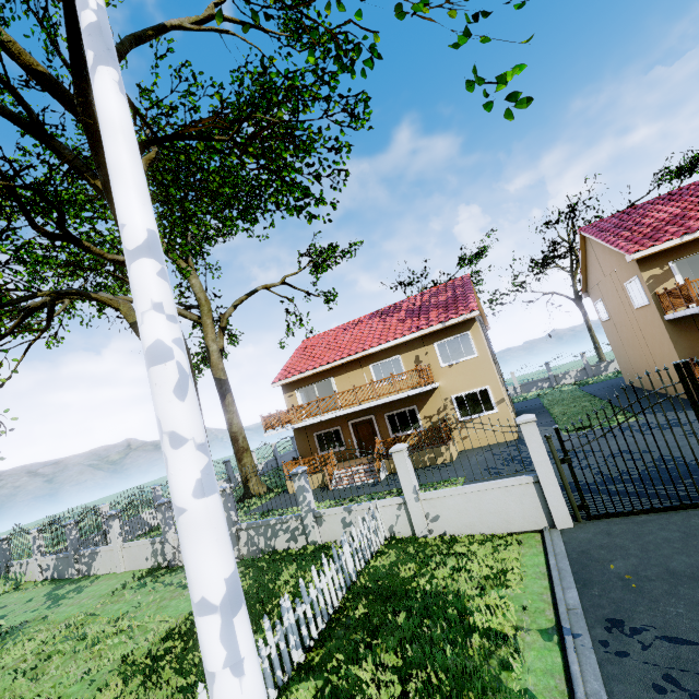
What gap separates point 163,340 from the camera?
2.01m

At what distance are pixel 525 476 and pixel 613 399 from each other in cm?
1623

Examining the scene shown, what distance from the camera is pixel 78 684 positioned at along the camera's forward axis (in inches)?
273

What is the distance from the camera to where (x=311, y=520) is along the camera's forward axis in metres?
10.5

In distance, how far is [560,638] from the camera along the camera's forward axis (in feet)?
16.4

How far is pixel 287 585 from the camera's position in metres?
8.05

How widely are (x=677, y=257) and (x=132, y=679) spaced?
2251cm

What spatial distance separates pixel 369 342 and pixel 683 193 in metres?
17.9

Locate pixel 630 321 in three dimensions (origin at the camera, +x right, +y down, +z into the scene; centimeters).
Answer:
(1519, -150, 1888)

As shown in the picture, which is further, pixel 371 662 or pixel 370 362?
pixel 370 362

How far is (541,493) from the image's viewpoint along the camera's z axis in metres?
8.12

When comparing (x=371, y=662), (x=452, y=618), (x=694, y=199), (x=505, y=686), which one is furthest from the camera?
(x=694, y=199)

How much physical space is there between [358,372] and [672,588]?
16.6 metres

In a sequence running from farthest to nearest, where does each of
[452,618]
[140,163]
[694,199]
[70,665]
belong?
[694,199]
[70,665]
[452,618]
[140,163]

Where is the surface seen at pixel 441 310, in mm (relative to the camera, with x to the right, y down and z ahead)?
(5199, -2184, 19688)

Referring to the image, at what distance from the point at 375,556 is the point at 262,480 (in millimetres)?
21387

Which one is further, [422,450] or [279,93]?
[422,450]

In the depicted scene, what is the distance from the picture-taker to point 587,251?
71.5ft

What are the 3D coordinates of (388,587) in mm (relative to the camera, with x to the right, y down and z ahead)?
(781, 4787, 7043)

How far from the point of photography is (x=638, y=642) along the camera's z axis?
4.50 metres

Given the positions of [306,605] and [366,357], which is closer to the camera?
[306,605]

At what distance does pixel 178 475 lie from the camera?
1881mm

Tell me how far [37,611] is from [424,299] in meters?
22.6
